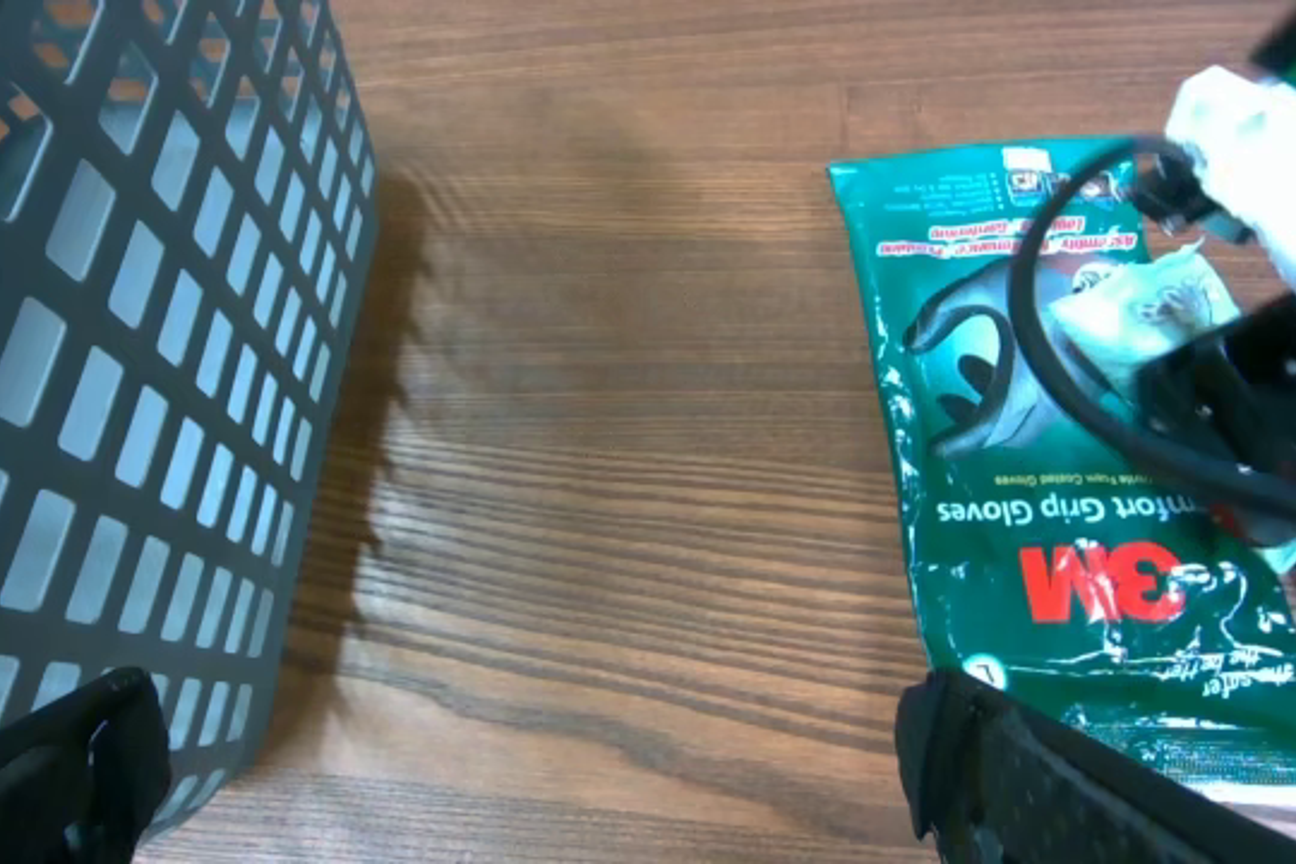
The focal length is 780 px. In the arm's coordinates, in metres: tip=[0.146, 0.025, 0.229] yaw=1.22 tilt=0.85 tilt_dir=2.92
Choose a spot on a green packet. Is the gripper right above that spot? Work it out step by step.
Green packet: at (1100, 603)
Where the gripper would land: (622, 737)
Gap right in the picture: about 0.187 m
Gap up in the picture: about 0.049 m
Picture right, in the arm's axes = (cos(yaw), sin(yaw)) = (cos(1.22), sin(1.22)) = (0.344, 0.939)
Picture up, in the arm's axes = (-sin(yaw), cos(yaw)) = (-0.939, 0.344)
Move = gap right * picture right + gap up * picture up = 0.187 * (0.344, 0.939) + 0.049 * (-0.939, 0.344) = (0.018, 0.192) m
Goal = tip + move = (0.146, 0.025) + (0.018, 0.192) = (0.164, 0.217) m
Length of the move = sqrt(0.018^2 + 0.192^2) = 0.193 m
Lined up (within 0.02 m)? 0.193 >= 0.02, so no
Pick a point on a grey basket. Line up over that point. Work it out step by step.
Grey basket: at (75, 214)
Where the gripper would land: (622, 737)
Gap right in the picture: about -0.114 m
Gap up in the picture: about 0.106 m
Picture right, in the arm's axes = (cos(yaw), sin(yaw)) = (cos(1.22), sin(1.22)) = (0.344, 0.939)
Picture up, in the arm's axes = (-sin(yaw), cos(yaw)) = (-0.939, 0.344)
Move = gap right * picture right + gap up * picture up = -0.114 * (0.344, 0.939) + 0.106 * (-0.939, 0.344) = (-0.139, -0.071) m
Goal = tip + move = (0.146, 0.025) + (-0.139, -0.071) = (0.007, -0.046) m
Length of the move = sqrt((-0.139)^2 + (-0.071)^2) = 0.156 m
Lined up before the move (within 0.02 m)? 0.156 >= 0.02, so no
